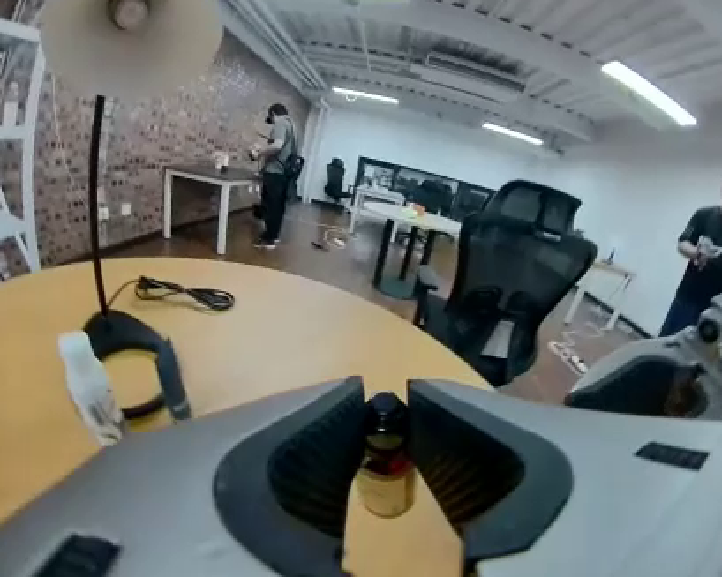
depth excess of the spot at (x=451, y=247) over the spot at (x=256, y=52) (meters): 2.14
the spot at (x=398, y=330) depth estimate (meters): 0.57
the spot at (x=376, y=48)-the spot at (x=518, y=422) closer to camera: spot at (x=518, y=422)
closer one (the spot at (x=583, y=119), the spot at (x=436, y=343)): spot at (x=436, y=343)
